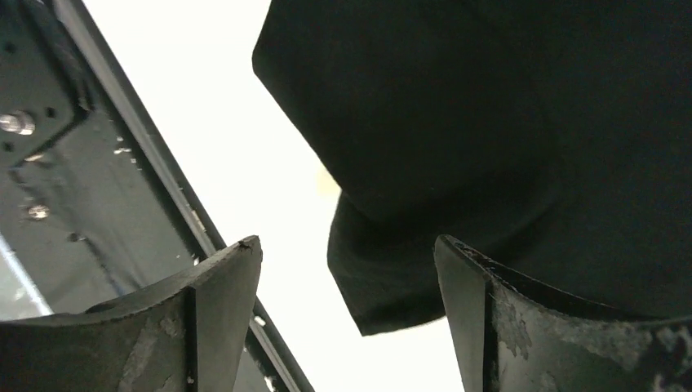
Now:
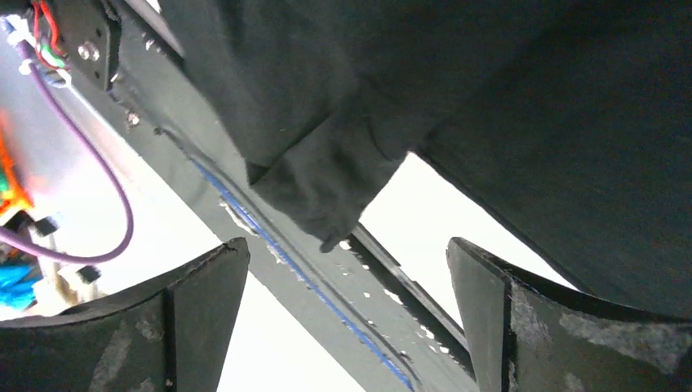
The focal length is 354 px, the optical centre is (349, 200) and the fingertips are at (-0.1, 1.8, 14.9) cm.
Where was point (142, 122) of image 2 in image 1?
[52, 219]
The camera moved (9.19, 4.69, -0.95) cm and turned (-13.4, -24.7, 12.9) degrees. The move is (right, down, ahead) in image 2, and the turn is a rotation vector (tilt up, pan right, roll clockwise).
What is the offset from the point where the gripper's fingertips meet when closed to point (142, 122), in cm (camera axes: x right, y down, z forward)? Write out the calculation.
In image 1: (52, 219)
Lens distortion: small
Corrected for the turn = (52, 219) rotated by (13.4, 24.7, -12.9) degrees = (252, 177)
Parallax in x = 252 − 142 = 110 px
Pixels from centre = 252 − 349 = -97 px
Depth = (focal length × move right − pixels from centre × move ahead) ÷ parallax = (354 × 9.19 − (-97) × (-0.95)) ÷ 110 = (3253.26 − 92.15) ÷ 110 = 3161.11 ÷ 110 = 28.7 cm
Right of the camera ≈ -17.0 cm
Down from the camera ≈ -6.4 cm
Offset = (right, down, depth) − fingertips = (-17.0, -6.4, 28.7) − (-0.1, 1.8, 14.9) = (-16.9, -8.2, 13.8) cm
Would the fingertips close on that exact spot? no
